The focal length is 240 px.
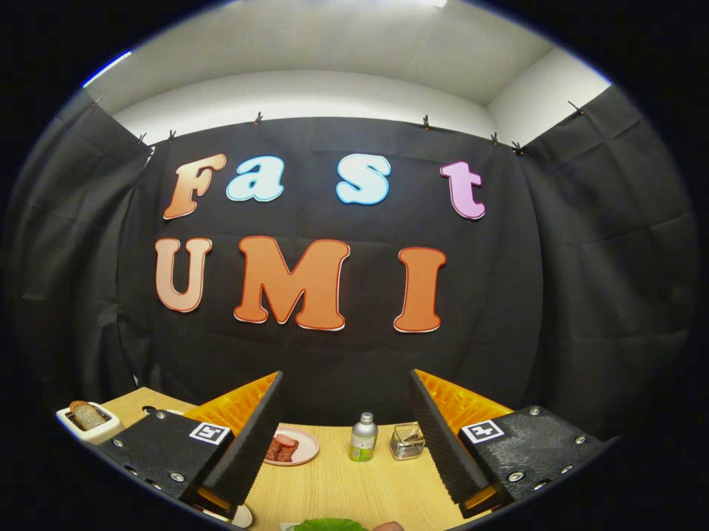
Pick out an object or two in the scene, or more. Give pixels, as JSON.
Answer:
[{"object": "greens", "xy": [330, 524]}, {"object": "worktop", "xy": [343, 479]}]

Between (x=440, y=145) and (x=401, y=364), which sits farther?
(x=440, y=145)

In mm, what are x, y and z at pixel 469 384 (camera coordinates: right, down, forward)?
(417, 486, 701)

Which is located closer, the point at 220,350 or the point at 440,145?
the point at 220,350

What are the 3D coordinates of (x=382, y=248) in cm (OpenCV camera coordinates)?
(9.4, -6.6, 79.3)

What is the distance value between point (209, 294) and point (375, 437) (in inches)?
28.79

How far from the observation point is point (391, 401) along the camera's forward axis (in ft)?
2.222

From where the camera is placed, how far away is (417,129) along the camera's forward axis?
93.5 centimetres

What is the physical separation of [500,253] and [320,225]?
0.682 meters

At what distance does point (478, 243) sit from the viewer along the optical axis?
81.9 cm

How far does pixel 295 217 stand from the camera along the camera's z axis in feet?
2.654

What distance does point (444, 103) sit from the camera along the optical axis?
4.169 feet

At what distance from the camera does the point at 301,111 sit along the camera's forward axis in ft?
3.557

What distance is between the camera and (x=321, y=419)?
655mm

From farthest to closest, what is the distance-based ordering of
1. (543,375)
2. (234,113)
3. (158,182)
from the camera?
(234,113), (158,182), (543,375)

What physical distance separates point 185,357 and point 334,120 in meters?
1.326

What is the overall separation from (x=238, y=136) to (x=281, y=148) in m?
0.284

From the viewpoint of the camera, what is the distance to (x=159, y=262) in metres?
0.768
